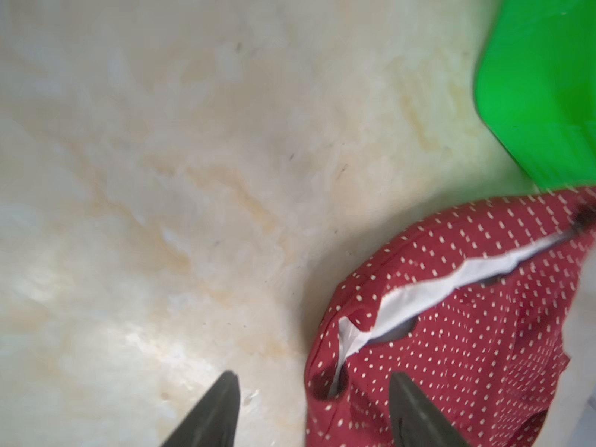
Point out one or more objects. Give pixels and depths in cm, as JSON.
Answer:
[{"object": "fabric", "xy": [462, 329], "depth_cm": 21.8}]

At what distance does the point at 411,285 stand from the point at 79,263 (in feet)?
0.615

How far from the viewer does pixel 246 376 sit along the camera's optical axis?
15.8 centimetres

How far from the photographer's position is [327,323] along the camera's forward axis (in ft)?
0.504

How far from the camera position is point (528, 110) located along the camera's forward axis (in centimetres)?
18.9

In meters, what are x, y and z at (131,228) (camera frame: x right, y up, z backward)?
(-0.079, -0.002, -0.120)

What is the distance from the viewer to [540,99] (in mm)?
178

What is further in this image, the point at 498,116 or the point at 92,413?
the point at 498,116

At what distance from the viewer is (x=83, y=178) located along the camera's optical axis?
11.0 centimetres

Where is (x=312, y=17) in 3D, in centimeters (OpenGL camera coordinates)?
(0.9, 11.1, -14.7)

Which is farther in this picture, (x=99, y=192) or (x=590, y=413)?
(x=590, y=413)

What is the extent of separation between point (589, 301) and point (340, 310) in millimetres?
590

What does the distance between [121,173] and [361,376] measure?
189 millimetres

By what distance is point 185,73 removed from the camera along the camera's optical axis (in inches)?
4.82

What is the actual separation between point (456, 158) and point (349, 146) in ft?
0.393

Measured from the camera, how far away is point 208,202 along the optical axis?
0.134 m

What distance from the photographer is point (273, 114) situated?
0.145 meters

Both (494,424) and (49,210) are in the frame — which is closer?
(49,210)
